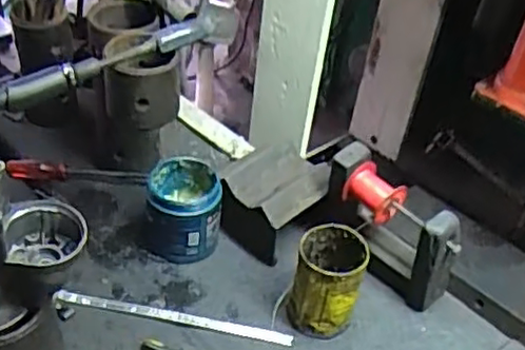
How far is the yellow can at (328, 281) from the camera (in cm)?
79.0
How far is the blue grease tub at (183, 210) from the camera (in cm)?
87.1
